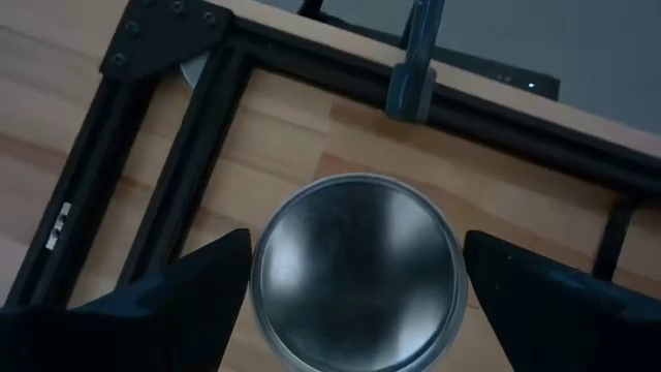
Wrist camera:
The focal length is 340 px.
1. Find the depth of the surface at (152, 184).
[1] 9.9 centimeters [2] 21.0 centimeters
[2]
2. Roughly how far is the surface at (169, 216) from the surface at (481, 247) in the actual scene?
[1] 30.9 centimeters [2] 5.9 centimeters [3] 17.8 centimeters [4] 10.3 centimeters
[3]
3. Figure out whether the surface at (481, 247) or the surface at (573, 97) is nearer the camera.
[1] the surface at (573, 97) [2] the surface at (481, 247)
[2]
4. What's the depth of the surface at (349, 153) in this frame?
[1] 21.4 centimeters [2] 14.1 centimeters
[1]
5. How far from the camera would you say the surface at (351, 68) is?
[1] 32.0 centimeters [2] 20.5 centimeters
[2]
